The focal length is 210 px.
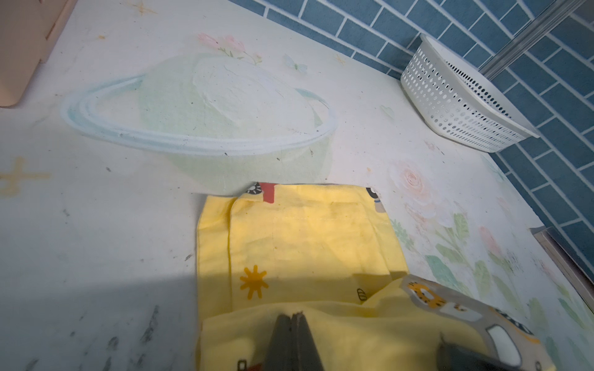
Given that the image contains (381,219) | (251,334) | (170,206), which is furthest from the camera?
(381,219)

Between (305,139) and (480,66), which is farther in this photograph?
(480,66)

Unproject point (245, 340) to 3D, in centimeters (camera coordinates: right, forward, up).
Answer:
(-2.1, 9.7, -6.2)

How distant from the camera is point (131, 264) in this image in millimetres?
116

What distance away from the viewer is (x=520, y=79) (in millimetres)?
554

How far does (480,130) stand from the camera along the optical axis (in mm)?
428

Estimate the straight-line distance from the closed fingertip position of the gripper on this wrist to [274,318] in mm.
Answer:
11

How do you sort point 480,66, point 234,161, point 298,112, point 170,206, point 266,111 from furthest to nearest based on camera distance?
point 480,66 → point 298,112 → point 266,111 → point 234,161 → point 170,206

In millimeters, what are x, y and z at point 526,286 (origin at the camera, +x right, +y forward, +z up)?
(343, 300, -119)

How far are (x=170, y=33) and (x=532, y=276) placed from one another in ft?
1.944

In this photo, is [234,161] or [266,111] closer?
[234,161]

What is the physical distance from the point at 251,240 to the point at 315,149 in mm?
136

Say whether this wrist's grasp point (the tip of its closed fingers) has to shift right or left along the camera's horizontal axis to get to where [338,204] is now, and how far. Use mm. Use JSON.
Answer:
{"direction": "right", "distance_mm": 44}

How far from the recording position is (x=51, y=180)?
120 mm

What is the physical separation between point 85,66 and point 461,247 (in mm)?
431

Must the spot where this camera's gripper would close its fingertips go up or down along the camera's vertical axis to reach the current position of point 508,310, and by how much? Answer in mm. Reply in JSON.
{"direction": "down", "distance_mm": 76}

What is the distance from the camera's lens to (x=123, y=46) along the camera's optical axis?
0.631 ft

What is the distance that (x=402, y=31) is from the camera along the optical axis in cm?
45.6

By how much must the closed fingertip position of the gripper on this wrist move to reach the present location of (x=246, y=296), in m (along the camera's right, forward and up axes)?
(-0.026, 0.027, -0.004)

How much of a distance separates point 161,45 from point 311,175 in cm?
20.0

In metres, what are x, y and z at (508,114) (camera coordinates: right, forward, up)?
(0.585, 0.559, 0.211)

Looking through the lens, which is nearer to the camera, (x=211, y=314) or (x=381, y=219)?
(x=211, y=314)

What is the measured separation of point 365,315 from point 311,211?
79 millimetres

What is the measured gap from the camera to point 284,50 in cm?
33.0

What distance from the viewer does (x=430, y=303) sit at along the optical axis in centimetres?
13.0

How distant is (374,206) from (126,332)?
208 millimetres

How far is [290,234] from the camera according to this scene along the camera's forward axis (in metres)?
0.154
